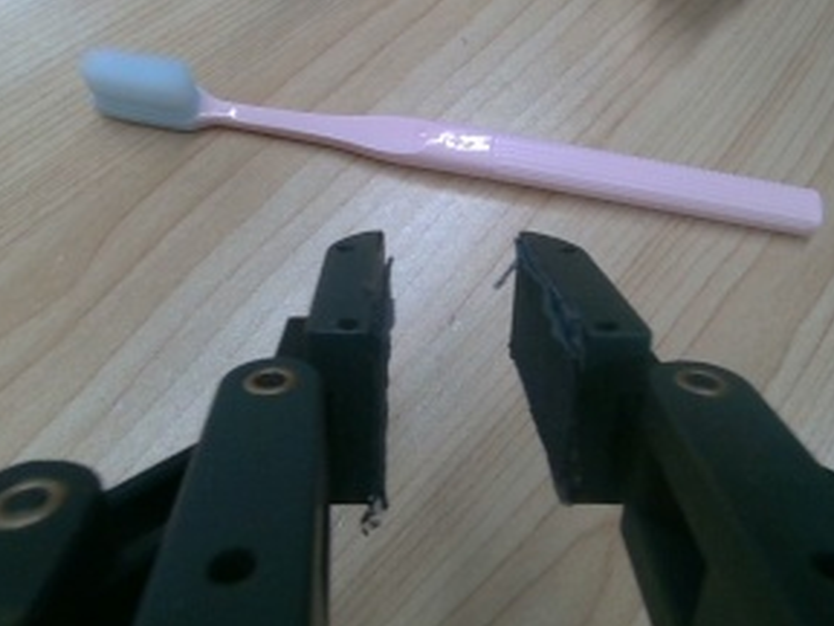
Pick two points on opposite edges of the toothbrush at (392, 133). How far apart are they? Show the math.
Physical size ≈ 18.6 cm
Edge pixels: (86, 78), (821, 212)
Size in the image = √((821 − 86)² + (212 − 78)²) = 747 px
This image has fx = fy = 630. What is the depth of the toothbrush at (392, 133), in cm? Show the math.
Depth = focal length × physical size / size in the image = 630 × 18.6 / 747 = 15.7 cm
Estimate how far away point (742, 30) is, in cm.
18.8
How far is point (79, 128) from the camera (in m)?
0.160
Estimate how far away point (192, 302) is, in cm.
14.5
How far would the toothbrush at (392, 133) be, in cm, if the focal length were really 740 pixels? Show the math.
Depth = focal length × physical size / size in the image = 740 × 18.6 / 747 = 18.4 cm
